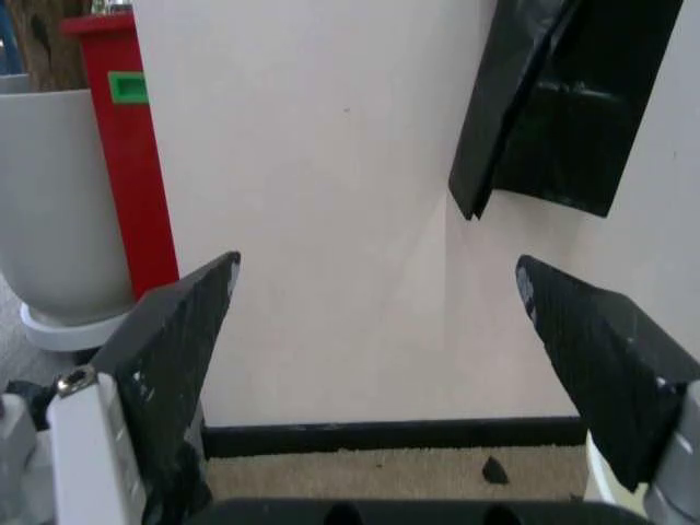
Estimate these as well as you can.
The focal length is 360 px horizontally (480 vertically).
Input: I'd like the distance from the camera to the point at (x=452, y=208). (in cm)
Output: About 55.1 cm
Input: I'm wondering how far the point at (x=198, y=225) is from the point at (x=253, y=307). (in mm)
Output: About 134 mm
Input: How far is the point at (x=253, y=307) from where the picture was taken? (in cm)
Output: About 60.2 cm
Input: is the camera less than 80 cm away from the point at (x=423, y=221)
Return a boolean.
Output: True
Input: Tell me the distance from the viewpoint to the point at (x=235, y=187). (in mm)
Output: About 533 mm
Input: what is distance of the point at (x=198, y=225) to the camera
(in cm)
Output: About 55.6 cm
